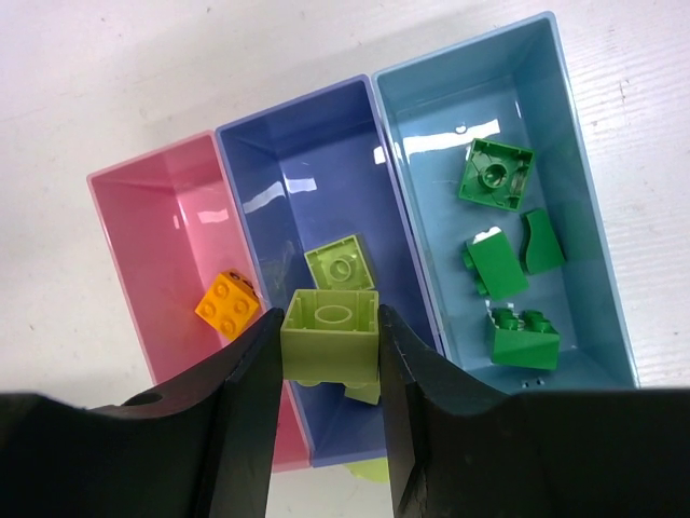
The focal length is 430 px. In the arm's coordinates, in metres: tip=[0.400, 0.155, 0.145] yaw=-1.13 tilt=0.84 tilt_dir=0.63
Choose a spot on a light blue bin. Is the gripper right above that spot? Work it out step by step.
Light blue bin: at (497, 86)
Going straight down, the gripper lands at: (333, 316)
Gap right in the image ≈ 0.069 m
Gap up in the image ≈ 0.108 m
Image right, in the arm's axes = (cos(yaw), sin(yaw)) = (cos(-1.13), sin(-1.13)) = (0.427, -0.904)
Image up, in the arm's axes = (-sin(yaw), cos(yaw)) = (0.904, 0.427)
Move = gap right · image right + gap up · image up = 0.069 · (0.427, -0.904) + 0.108 · (0.904, 0.427) = (0.127, -0.016) m
Goal = tip + move = (0.400, 0.155) + (0.127, -0.016) = (0.527, 0.139) m
Distance to move = √(0.127² + (-0.016)²) = 0.128 m
Lined up (within 0.02 m)? 0.128 ≥ 0.02, so no
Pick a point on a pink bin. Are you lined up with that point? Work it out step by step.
Pink bin: at (166, 209)
Going straight down, the gripper lands at: (333, 316)
Gap right in the image ≈ -0.129 m
Gap up in the image ≈ 0.048 m
Image right, in the arm's axes = (cos(yaw), sin(yaw)) = (cos(-1.13), sin(-1.13)) = (0.427, -0.904)
Image up, in the arm's axes = (-sin(yaw), cos(yaw)) = (0.904, 0.427)
Move = gap right · image right + gap up · image up = -0.129 · (0.427, -0.904) + 0.048 · (0.904, 0.427) = (-0.012, 0.137) m
Goal = tip + move = (0.400, 0.155) + (-0.012, 0.137) = (0.388, 0.292) m
Distance to move = √((-0.012)² + 0.137²) = 0.138 m
Lined up (within 0.02 m)? 0.138 ≥ 0.02, so no
